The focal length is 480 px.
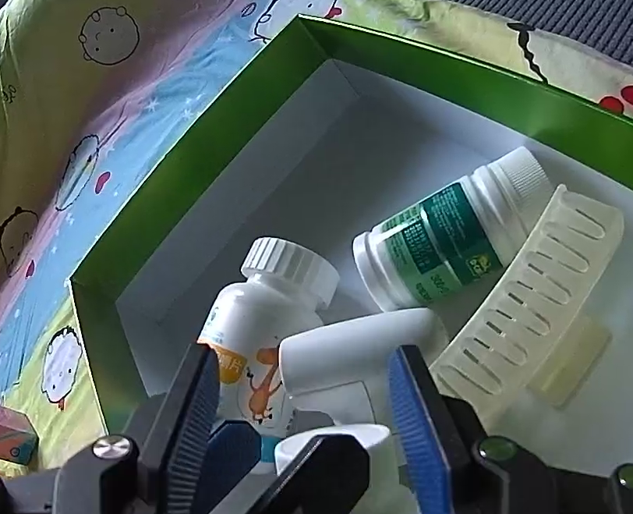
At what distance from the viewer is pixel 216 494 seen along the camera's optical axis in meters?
0.13

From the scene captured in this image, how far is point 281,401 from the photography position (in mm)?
184

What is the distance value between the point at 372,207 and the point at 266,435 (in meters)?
0.12

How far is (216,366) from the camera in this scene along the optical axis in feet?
0.39

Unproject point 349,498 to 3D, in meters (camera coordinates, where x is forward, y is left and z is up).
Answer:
(0.097, -0.007, -0.053)

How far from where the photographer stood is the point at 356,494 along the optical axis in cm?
9.8

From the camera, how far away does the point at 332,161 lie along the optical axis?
0.27 m

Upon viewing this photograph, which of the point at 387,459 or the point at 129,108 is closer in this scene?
the point at 387,459

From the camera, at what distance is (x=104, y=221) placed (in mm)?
411

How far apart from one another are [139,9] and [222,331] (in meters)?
0.48

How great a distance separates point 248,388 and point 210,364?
6.9 cm

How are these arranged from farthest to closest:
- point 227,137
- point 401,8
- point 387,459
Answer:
point 401,8
point 227,137
point 387,459

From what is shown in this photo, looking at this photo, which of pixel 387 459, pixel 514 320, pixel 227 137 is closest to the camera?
pixel 387 459

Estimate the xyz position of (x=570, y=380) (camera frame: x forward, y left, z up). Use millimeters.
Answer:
(153, -92, -45)

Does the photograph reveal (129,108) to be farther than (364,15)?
Yes

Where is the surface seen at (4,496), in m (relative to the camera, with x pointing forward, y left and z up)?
(0.065, 0.055, -0.044)

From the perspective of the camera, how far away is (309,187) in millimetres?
275

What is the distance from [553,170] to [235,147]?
0.17m

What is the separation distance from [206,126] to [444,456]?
0.22m

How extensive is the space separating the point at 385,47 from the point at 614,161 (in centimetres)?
11.2

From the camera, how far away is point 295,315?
0.632 ft

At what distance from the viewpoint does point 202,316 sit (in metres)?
0.28

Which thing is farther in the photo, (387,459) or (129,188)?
(129,188)
